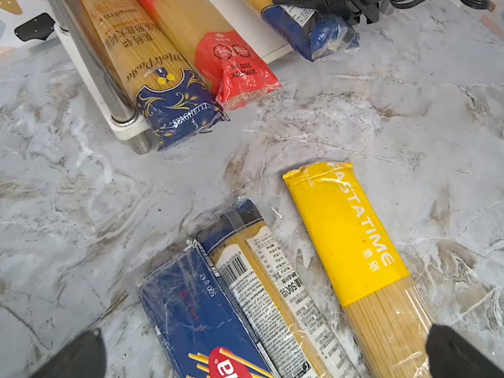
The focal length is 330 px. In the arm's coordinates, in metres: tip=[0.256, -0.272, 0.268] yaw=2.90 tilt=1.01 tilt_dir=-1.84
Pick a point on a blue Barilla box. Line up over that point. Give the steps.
Blue Barilla box: at (211, 341)
Where the gripper would land: (251, 370)
Offset right in the picture ≈ -0.036 m
Offset up in the picture ≈ 0.021 m
Picture right, in the arm's axes = (cos(yaw), sin(yaw)) = (cos(2.90), sin(2.90)) = (-0.971, 0.239)
Picture up, in the arm's axes = (-sin(yaw), cos(yaw)) = (-0.239, -0.971)
Move = offset right * picture right + offset up * picture up = -0.036 * (-0.971, 0.239) + 0.021 * (-0.239, -0.971) = (0.030, -0.029) m
Target = tip + move = (0.256, -0.272) + (0.030, -0.029) = (0.286, -0.301) m
Length of the move = sqrt(0.030^2 + (-0.029)^2) = 0.042 m
Lined up already (within 0.02 m)? 0.042 >= 0.02, so no
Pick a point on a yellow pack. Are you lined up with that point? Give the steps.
Yellow pack: at (351, 236)
Where the gripper would land: (251, 370)
Offset right in the picture ≈ 0.104 m
Offset up in the picture ≈ 0.113 m
Picture right, in the arm's axes = (cos(yaw), sin(yaw)) = (cos(2.90), sin(2.90)) = (-0.971, 0.239)
Picture up, in the arm's axes = (-sin(yaw), cos(yaw)) = (-0.239, -0.971)
Move = offset right * picture right + offset up * picture up = 0.104 * (-0.971, 0.239) + 0.113 * (-0.239, -0.971) = (-0.128, -0.085) m
Target = tip + move = (0.256, -0.272) + (-0.128, -0.085) = (0.128, -0.357) m
Length of the move = sqrt((-0.128)^2 + (-0.085)^2) = 0.154 m
Lined up (within 0.02 m)? 0.154 >= 0.02, so no
